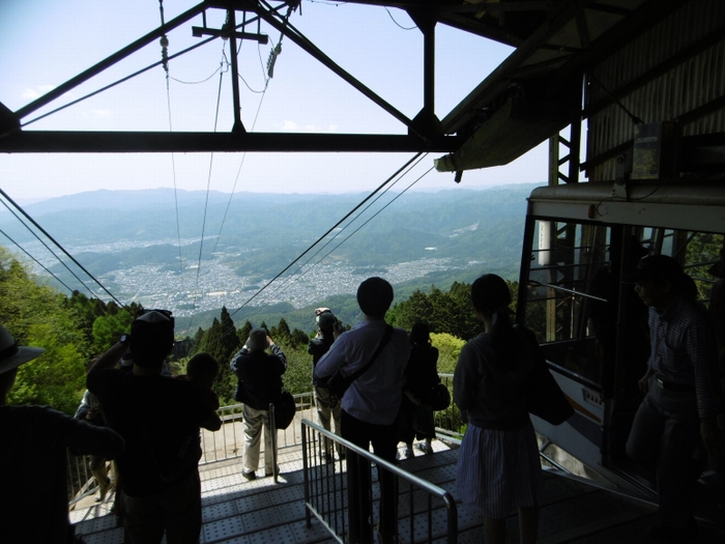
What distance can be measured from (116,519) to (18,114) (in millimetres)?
3388

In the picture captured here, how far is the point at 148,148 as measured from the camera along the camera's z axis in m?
4.91

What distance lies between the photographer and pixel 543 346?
5.11 meters

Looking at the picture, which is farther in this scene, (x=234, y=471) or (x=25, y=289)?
(x=25, y=289)

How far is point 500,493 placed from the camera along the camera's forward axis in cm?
264

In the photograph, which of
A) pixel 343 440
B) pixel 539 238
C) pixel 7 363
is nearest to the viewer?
pixel 7 363

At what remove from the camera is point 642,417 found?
317 centimetres

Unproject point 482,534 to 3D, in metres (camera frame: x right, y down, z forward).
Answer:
(0.74, 1.63, 3.41)

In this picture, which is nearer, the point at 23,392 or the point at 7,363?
the point at 7,363

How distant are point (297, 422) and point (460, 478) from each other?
12807mm

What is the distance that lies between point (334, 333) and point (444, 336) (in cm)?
2477

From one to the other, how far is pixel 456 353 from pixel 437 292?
14143 mm

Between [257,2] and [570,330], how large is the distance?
4.01 meters

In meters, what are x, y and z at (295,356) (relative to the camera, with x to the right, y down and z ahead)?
(-4.00, 5.09, 32.81)

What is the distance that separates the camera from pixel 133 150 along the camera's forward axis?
16.2 ft

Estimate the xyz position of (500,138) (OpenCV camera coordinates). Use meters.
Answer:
(1.47, -1.42, 5.82)

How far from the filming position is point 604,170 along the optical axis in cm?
684

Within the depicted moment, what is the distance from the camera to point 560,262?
4.82m

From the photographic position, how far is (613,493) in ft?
12.2

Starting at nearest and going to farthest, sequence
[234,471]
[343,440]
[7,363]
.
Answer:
[7,363] → [343,440] → [234,471]

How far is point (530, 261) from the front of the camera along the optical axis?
5203 mm

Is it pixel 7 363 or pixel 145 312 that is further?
pixel 145 312

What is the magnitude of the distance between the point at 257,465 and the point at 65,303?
51.3m
